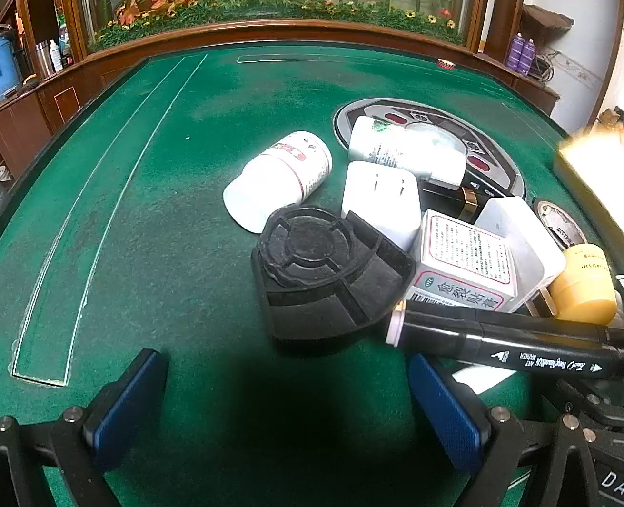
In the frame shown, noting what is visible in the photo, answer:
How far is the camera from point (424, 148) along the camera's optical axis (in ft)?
0.62

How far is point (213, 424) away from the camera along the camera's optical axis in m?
0.10

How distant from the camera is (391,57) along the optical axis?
504 mm

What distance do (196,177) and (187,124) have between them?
96 millimetres

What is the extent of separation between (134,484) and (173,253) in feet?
0.40

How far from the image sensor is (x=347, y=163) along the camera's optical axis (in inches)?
8.50

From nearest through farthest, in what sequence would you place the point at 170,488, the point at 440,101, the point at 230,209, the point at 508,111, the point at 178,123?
1. the point at 170,488
2. the point at 230,209
3. the point at 178,123
4. the point at 440,101
5. the point at 508,111

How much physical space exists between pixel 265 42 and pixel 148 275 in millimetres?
589

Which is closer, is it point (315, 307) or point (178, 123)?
point (315, 307)

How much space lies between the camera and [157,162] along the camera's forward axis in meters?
0.20

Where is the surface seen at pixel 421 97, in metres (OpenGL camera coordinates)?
(0.157, 0.216, -0.347)

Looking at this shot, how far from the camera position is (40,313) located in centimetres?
11.4

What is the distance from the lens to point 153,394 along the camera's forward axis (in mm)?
95

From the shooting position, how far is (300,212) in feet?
0.42

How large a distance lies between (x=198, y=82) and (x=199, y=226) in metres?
0.29

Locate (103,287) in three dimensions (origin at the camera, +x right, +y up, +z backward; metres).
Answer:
(-0.115, -0.018, -0.132)

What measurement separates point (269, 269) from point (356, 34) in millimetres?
1342

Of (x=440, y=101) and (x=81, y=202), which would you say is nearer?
(x=81, y=202)

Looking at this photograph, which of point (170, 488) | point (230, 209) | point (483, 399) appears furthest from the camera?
point (230, 209)

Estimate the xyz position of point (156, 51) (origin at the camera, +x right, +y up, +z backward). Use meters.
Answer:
(-0.643, 0.887, -0.907)

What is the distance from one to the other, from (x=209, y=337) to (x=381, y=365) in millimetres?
79

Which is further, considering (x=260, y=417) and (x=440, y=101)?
(x=440, y=101)

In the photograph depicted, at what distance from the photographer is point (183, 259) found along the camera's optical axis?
14.9cm
